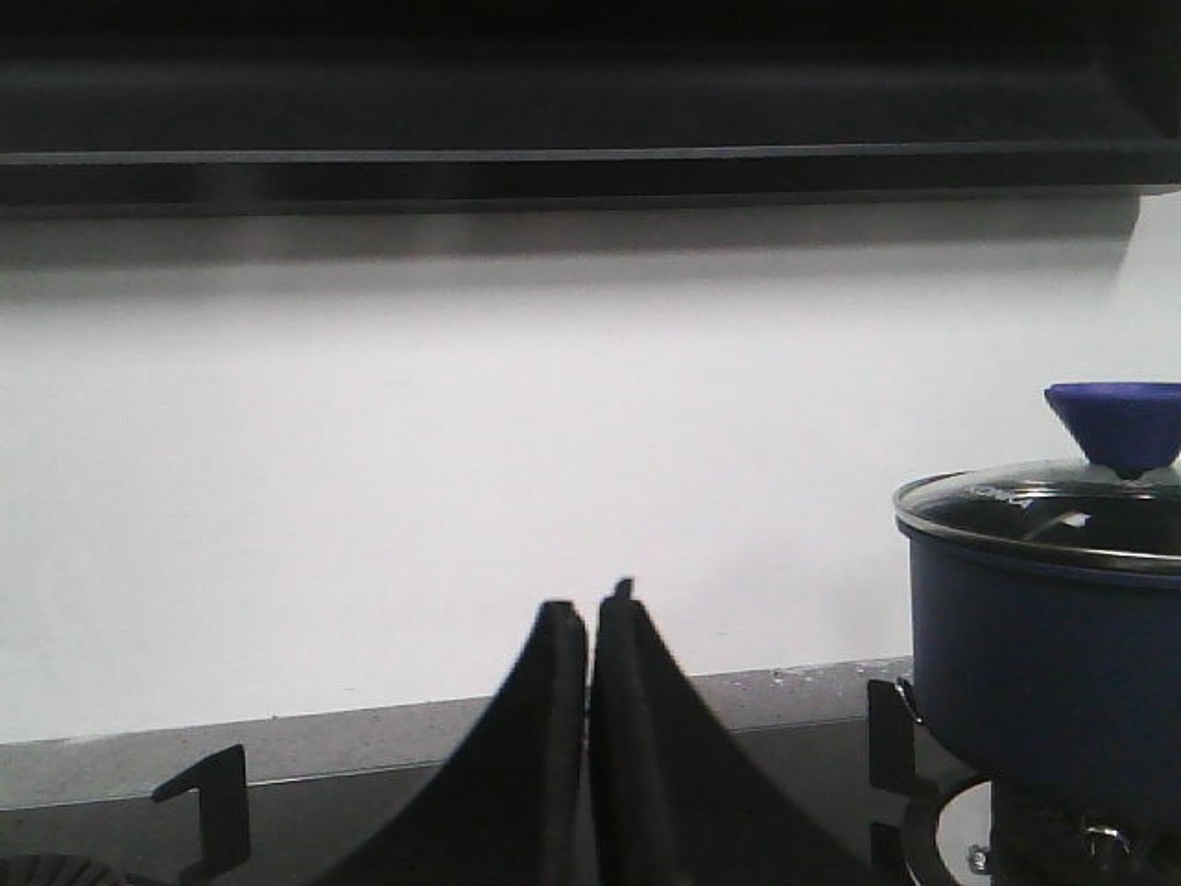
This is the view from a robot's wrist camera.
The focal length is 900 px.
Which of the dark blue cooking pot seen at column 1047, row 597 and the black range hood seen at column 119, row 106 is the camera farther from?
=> the black range hood
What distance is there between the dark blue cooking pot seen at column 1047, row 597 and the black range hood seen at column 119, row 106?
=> 49.1 centimeters
